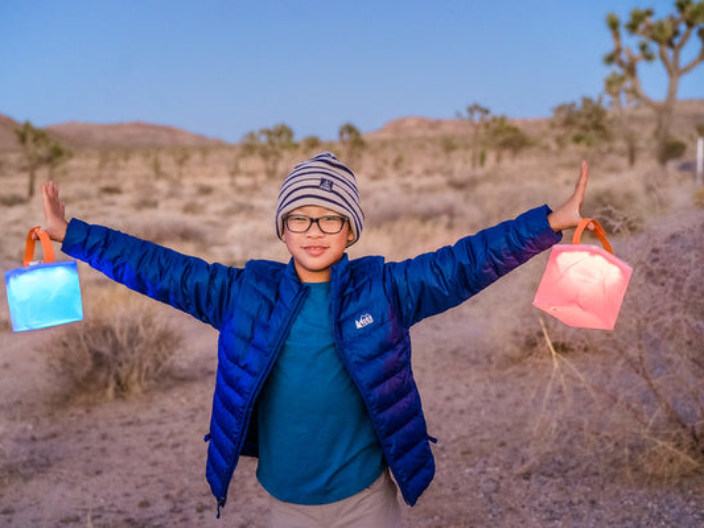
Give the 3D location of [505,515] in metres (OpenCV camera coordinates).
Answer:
(0.84, 1.38, 3.78)

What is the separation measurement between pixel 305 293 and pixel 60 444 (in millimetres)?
3786

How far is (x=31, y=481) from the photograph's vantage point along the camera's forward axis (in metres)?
4.38

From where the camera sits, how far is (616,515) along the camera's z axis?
3593 mm

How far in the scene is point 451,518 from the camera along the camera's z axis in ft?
12.5

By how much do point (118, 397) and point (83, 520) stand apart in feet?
7.89

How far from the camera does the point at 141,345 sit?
6237mm

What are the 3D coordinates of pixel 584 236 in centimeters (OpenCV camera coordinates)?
(294, -34, 874)

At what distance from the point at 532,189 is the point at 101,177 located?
35543mm

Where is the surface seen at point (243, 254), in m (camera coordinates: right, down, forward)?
(-1.94, -0.18, 12.25)

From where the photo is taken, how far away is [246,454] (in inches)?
91.5

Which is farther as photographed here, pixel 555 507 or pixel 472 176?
pixel 472 176

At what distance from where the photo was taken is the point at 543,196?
41.7 feet

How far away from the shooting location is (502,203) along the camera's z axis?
12.9m

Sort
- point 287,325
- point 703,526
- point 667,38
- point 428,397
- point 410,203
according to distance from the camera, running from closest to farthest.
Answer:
1. point 287,325
2. point 703,526
3. point 428,397
4. point 410,203
5. point 667,38

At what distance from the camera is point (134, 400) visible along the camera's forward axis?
6095 mm

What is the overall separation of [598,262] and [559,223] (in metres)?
0.16

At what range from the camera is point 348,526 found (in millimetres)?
2129

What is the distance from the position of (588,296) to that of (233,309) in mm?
1099

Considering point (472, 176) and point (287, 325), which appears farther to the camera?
point (472, 176)

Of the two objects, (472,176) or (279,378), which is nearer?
(279,378)

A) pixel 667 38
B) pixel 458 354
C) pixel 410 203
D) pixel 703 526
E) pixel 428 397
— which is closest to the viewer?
pixel 703 526

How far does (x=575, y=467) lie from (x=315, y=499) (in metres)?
2.59
